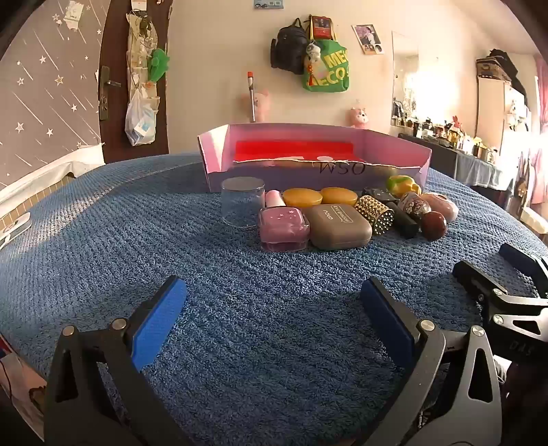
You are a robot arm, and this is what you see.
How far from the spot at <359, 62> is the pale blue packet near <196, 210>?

No pale blue packet in view.

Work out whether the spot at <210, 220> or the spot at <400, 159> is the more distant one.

The spot at <400, 159>.

